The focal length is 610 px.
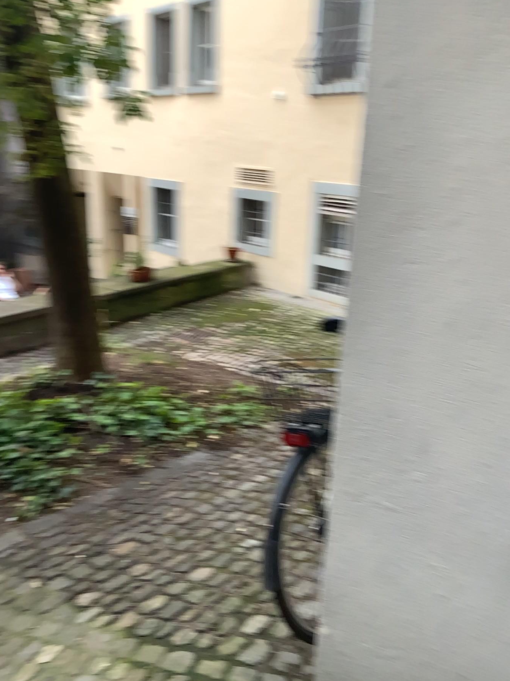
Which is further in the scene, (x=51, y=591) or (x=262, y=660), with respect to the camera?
(x=51, y=591)

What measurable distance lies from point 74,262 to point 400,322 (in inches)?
136

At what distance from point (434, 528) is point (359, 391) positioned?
0.37 metres

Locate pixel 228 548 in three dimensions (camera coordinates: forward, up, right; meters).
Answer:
(2.63, -0.89, -0.11)

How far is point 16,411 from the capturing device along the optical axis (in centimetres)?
376

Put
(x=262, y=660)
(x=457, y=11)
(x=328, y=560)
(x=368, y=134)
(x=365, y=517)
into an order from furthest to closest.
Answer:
(x=262, y=660) > (x=328, y=560) > (x=365, y=517) > (x=368, y=134) > (x=457, y=11)

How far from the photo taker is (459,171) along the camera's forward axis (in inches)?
49.1

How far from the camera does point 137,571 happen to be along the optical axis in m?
2.48

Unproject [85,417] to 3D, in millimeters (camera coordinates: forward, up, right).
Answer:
(3896, -491, -1083)

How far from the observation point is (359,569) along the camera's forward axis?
1625 mm

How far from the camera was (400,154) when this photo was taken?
4.25 feet

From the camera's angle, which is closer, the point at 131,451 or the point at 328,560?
the point at 328,560

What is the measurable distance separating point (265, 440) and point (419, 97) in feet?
9.67

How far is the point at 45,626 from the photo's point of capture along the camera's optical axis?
2.17 meters

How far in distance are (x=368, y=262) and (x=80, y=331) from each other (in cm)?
350

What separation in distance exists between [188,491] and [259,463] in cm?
55

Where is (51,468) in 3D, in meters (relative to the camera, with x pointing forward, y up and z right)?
(3.36, -0.71, -1.12)

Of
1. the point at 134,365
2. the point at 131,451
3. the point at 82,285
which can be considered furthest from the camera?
the point at 134,365

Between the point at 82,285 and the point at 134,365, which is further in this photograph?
the point at 134,365

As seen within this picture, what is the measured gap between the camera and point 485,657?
1.50m

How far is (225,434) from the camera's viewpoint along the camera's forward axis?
3.97m

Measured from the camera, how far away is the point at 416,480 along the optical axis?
57.9 inches

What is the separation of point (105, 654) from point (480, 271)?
1.70 m
